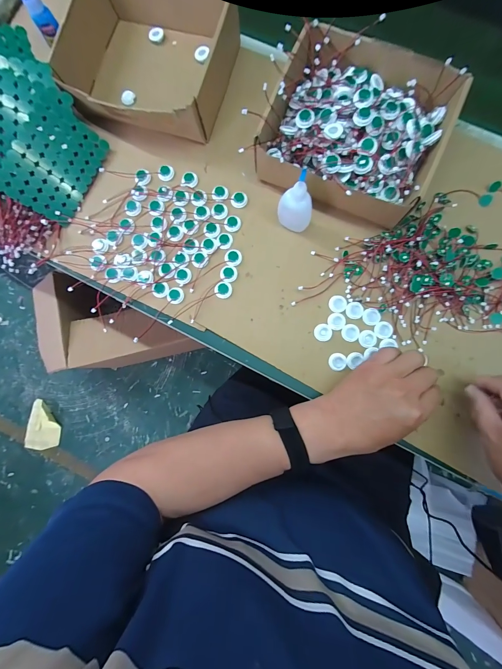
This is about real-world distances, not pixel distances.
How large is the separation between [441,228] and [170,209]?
0.373 m

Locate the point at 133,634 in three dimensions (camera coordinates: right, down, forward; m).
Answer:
(-0.074, 0.189, 0.179)

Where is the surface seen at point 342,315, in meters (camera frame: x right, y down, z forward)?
(0.121, -0.025, 0.378)

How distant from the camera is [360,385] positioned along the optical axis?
31.6 cm

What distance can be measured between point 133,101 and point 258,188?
23.7 cm

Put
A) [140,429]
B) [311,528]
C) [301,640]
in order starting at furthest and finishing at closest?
[140,429], [311,528], [301,640]

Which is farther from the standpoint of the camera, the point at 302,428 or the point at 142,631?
the point at 302,428

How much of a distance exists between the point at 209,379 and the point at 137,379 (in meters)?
0.286

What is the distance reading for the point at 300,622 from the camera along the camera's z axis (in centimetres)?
21.2

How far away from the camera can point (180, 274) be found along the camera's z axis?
1.295 ft

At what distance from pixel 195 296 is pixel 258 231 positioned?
128 millimetres

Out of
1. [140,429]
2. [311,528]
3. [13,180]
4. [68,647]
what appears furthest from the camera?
[140,429]

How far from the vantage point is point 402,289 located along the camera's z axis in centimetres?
37.2

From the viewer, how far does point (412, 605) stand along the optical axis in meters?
0.260

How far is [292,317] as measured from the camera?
15.08 inches

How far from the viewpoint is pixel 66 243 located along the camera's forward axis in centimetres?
41.3

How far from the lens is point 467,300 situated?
36.5 centimetres

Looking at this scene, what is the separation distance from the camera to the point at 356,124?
350 millimetres

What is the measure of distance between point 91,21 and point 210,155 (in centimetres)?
25.1

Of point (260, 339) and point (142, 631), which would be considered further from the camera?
point (260, 339)

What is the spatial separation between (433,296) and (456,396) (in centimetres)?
13.1

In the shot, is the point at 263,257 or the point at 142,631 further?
the point at 263,257

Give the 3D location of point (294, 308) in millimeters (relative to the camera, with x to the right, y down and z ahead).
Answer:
(59, -35, 383)
